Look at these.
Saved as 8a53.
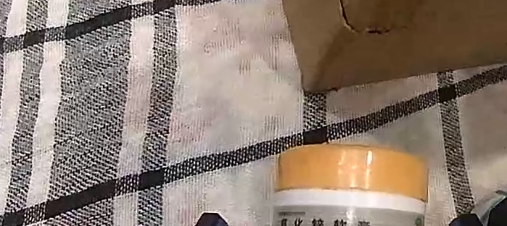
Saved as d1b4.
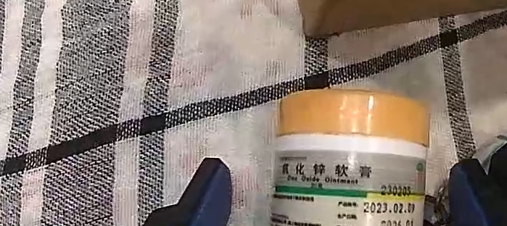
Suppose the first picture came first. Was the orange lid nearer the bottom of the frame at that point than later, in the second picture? yes
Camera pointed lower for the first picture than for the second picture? no
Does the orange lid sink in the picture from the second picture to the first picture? yes
